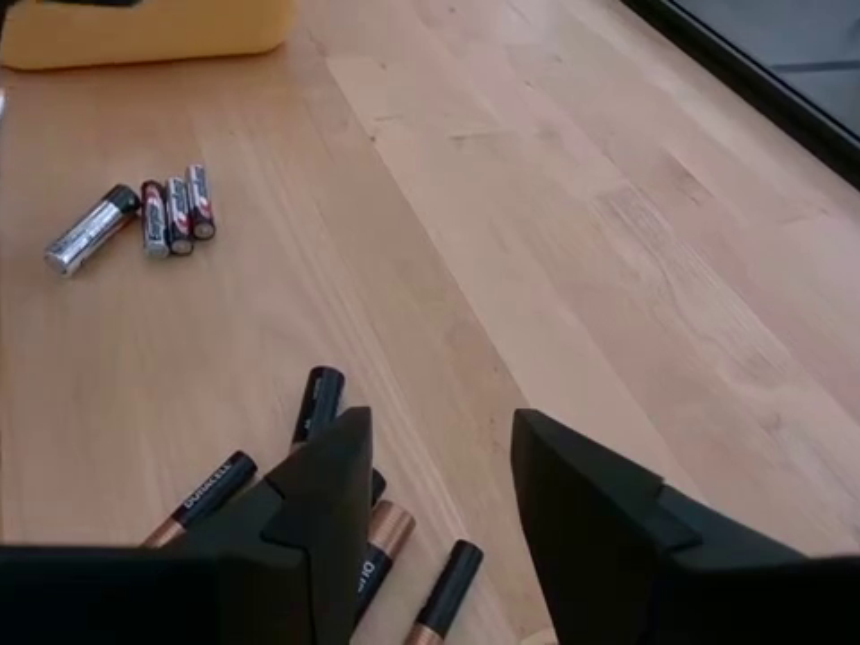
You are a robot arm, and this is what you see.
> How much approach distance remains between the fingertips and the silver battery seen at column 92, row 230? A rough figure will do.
That'd be 15 centimetres.
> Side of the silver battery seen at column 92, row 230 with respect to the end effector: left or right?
It's left for the silver battery seen at column 92, row 230.
